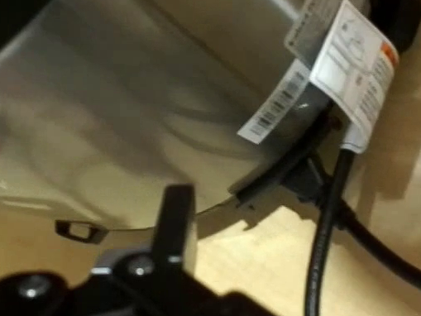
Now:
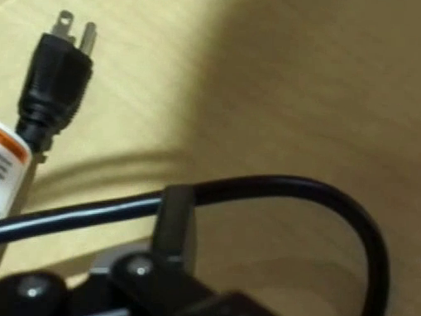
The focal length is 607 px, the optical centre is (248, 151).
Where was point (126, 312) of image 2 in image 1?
on the gripper
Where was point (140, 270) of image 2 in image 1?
on the gripper
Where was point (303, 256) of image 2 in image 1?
out of view
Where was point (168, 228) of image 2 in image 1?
on the gripper
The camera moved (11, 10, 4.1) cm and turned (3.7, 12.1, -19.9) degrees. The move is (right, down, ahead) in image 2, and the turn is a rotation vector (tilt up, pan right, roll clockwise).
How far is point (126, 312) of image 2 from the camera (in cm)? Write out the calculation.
Match in image 1: it moves with the camera, so can't triangulate
Estimated depth ≈ 11.0 cm
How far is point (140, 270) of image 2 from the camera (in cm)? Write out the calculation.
Match in image 1: it moves with the camera, so can't triangulate
Estimated depth ≈ 11.4 cm
